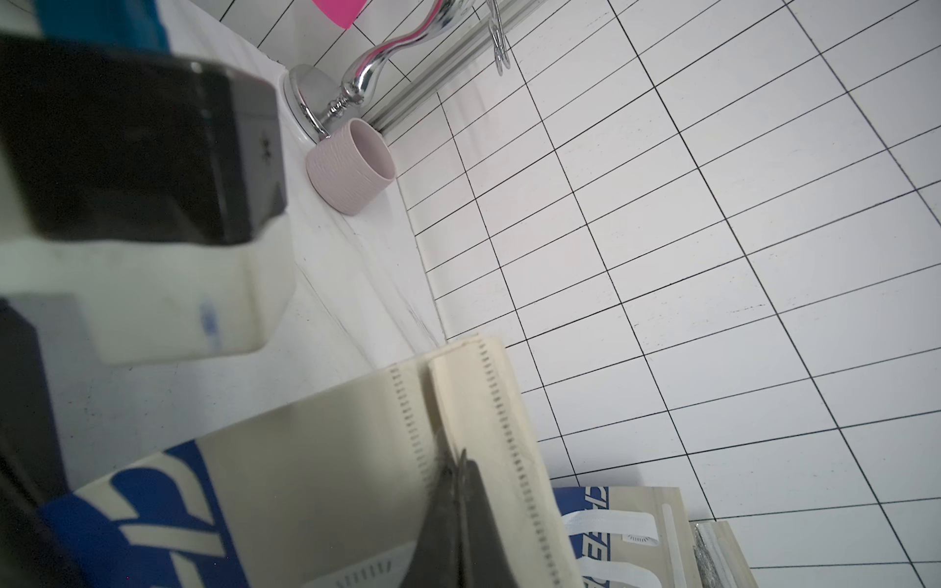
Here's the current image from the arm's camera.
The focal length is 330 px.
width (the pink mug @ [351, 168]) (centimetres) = 12.2
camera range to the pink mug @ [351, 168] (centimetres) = 43.3
